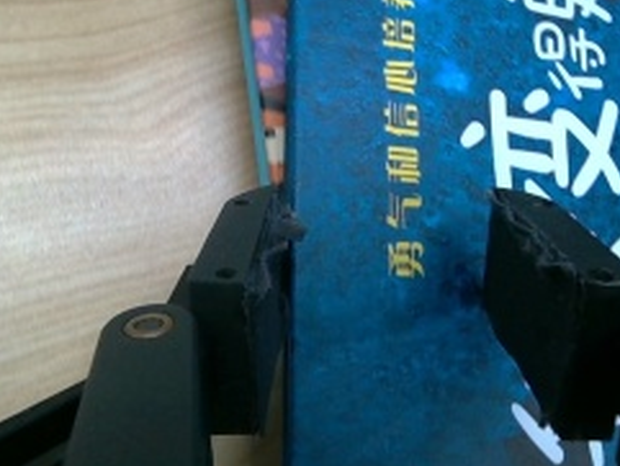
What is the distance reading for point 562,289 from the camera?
3.02 inches

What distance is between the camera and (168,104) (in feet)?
0.420

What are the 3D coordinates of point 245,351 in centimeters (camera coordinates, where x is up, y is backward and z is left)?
(-1.6, -7.6, 0.9)

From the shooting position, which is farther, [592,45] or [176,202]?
[592,45]

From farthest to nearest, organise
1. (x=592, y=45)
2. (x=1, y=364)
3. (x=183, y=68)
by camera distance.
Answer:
1. (x=592, y=45)
2. (x=183, y=68)
3. (x=1, y=364)

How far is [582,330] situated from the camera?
7.3 centimetres

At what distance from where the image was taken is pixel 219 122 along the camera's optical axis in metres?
0.131

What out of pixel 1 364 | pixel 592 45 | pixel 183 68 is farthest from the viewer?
pixel 592 45

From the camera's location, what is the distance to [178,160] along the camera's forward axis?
12.6 cm

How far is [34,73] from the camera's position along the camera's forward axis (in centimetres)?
12.1

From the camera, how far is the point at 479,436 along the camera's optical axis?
0.107 meters

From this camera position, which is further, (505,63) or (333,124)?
(505,63)

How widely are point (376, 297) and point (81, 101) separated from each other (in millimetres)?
76

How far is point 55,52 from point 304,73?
0.180 feet

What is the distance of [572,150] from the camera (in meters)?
0.143

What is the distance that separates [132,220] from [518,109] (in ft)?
0.320

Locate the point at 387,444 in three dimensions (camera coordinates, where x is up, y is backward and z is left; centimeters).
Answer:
(-3.8, -10.1, -1.4)

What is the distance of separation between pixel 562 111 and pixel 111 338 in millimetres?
128

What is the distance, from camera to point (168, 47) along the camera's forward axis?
131 millimetres

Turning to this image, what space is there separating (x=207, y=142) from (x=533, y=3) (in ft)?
0.336

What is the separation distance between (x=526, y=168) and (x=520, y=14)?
0.161 ft

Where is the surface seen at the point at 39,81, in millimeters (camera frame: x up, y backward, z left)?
(33, -121, 58)

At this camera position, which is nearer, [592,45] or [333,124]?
[333,124]
